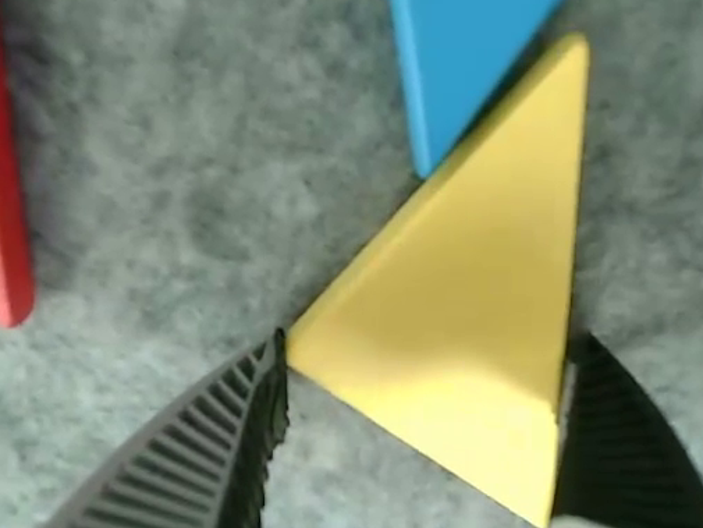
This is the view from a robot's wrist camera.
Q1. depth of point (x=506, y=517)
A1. It's roughly 0.132 meters from the lens.

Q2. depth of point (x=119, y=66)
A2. It's roughly 0.088 meters from the lens.

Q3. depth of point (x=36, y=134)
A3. It's roughly 0.092 meters from the lens.

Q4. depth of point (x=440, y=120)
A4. It's roughly 0.086 meters from the lens.

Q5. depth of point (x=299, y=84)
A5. It's roughly 0.091 meters from the lens.

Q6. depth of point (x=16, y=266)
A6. It's roughly 0.098 meters from the lens.

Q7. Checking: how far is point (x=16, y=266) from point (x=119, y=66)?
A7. I'd say 0.035 meters.

